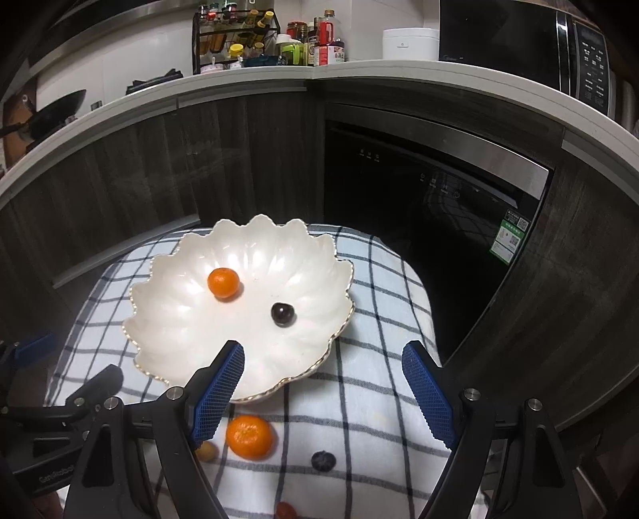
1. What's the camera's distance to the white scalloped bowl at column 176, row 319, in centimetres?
Approximately 29.1 cm.
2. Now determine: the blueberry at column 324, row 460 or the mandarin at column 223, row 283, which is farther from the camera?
The mandarin.
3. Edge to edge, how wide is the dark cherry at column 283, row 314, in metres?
Approximately 0.030 m.
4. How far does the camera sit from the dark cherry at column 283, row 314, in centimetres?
Approximately 28.7 cm.
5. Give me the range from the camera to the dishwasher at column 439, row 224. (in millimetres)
Approximately 441 mm.
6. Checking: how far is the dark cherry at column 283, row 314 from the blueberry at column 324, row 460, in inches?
Approximately 6.7 in.
